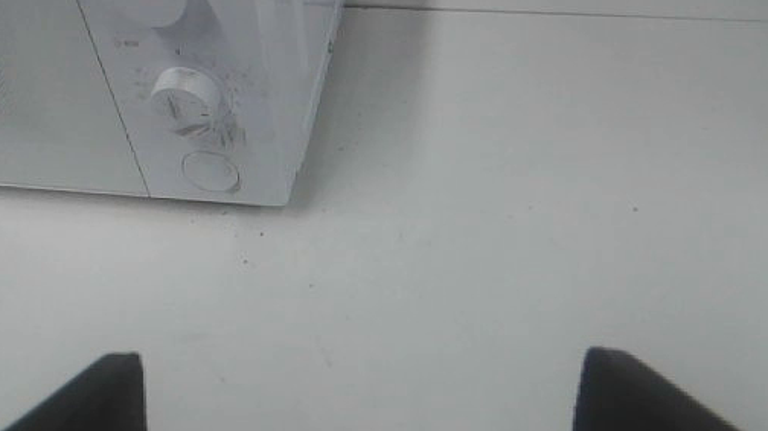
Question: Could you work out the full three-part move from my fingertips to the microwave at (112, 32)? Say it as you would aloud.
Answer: Left: one hundred twenty millimetres, then up: sixteen millimetres, then forward: three hundred one millimetres

